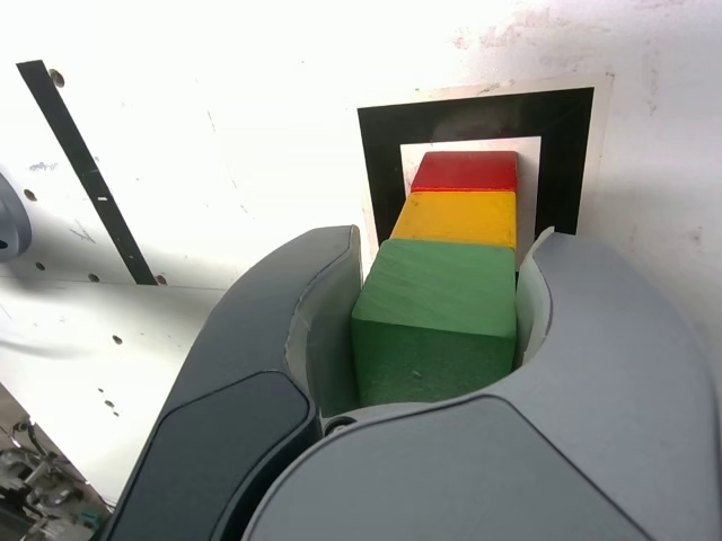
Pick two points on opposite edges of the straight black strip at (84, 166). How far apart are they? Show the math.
True size ≈ 14.9 cm
Edge pixels: (28, 62), (147, 284)
Apparent size = √((147 − 28)² + (284 − 62)²) = 252 px
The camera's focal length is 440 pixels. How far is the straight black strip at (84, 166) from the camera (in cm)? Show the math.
Depth = focal length × true size ÷ apparent size = 440 × 14.9 ÷ 252 = 26.0 cm
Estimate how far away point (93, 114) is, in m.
0.24
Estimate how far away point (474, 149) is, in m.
0.20
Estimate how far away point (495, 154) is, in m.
0.19
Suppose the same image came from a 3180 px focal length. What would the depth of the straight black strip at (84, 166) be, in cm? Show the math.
Depth = focal length × true size ÷ apparent size = 3180 × 14.9 ÷ 252 = 188.0 cm
